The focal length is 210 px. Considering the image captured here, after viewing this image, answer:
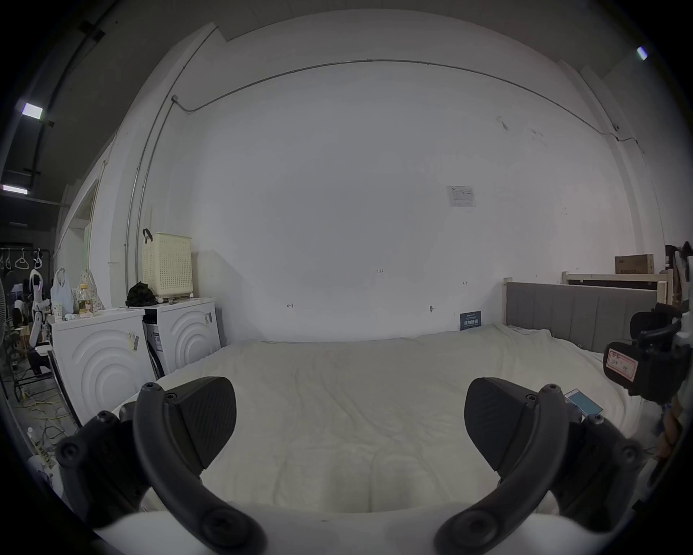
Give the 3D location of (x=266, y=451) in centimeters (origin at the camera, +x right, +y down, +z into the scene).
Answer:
(-20.7, 44.6, 37.6)

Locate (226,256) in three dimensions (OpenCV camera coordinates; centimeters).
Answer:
(-98.4, -17.5, 148.3)

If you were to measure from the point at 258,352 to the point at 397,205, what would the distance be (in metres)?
1.32

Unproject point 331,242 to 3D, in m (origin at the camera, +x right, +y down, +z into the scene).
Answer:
(-0.107, -0.245, 1.394)

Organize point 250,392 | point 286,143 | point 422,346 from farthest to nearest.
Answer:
point 286,143 > point 422,346 > point 250,392

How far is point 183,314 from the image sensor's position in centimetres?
100.7

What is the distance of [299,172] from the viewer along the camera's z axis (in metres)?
1.42

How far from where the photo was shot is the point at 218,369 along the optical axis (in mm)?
845

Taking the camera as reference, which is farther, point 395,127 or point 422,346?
point 395,127

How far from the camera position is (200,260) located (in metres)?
1.51

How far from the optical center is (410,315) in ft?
4.38

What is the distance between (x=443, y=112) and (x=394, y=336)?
192.6 cm

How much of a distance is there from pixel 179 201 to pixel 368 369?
227.1cm

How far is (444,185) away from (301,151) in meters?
1.14

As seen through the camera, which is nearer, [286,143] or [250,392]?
[250,392]

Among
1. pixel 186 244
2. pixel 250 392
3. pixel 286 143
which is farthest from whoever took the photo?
pixel 286 143

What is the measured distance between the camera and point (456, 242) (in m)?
1.30

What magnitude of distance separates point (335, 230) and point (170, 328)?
4.075ft

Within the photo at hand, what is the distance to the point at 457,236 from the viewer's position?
51.19 inches

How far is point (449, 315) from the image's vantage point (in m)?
1.30

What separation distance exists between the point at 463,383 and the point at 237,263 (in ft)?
5.35

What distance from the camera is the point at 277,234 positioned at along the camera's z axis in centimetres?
143.6
